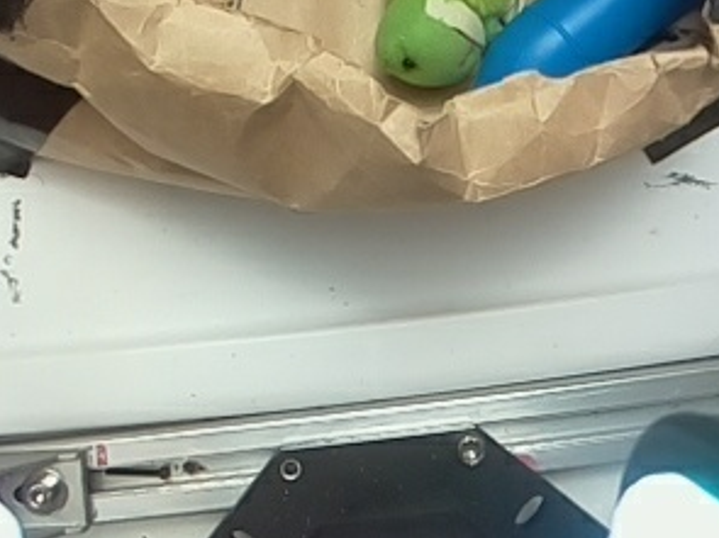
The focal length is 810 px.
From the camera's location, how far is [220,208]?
28.0 cm

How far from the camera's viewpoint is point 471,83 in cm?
27.2

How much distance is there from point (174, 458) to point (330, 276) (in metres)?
0.083

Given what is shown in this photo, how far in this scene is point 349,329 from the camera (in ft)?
0.931

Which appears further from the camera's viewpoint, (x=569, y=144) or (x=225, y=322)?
(x=225, y=322)

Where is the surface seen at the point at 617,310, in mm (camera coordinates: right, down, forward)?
(91, 15, 291)

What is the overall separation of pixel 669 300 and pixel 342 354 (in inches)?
4.61

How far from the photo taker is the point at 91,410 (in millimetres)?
277

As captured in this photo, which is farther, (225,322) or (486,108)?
(225,322)

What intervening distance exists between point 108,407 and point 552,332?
0.157 m

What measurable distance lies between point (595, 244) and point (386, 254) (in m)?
0.074

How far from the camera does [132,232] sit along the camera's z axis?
10.95 inches

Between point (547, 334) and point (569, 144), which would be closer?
point (569, 144)

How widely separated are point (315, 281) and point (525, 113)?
125 mm

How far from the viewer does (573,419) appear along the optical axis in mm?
291

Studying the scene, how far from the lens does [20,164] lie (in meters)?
0.274

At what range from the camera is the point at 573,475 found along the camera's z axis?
0.291m

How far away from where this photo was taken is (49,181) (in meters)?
0.276

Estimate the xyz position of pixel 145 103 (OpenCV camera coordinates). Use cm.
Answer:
(-4.7, -3.6, 17.2)

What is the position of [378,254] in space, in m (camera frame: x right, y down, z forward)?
(0.007, -0.005, 0.285)

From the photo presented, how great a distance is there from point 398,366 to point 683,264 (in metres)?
0.108
